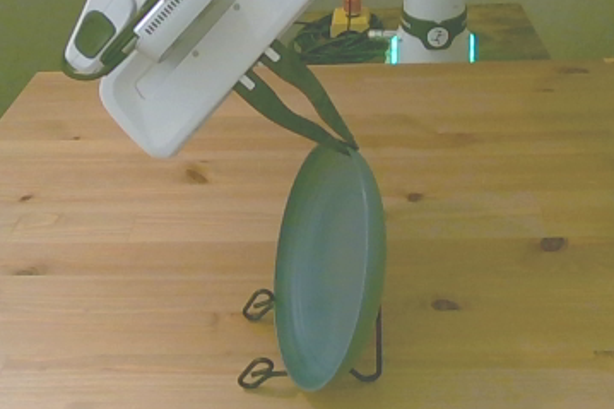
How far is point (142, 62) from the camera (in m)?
0.478
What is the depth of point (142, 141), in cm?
47.7
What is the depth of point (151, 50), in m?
0.478
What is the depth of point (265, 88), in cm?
49.1
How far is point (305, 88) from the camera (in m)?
0.493
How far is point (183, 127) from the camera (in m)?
0.482
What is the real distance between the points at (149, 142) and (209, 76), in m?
0.064
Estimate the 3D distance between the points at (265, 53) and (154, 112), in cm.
9.0
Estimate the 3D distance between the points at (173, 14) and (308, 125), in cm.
12.5
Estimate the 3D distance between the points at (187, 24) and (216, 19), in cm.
2.2
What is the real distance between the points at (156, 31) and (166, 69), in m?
0.028
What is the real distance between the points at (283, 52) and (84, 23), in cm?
13.9
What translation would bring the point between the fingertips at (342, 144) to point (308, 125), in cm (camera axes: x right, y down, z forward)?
-2.6, -1.5, -1.3
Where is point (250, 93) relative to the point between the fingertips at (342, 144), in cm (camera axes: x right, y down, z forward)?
-6.8, -3.9, -1.7
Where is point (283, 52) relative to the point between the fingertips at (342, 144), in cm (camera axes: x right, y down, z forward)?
-4.4, -6.9, -1.6
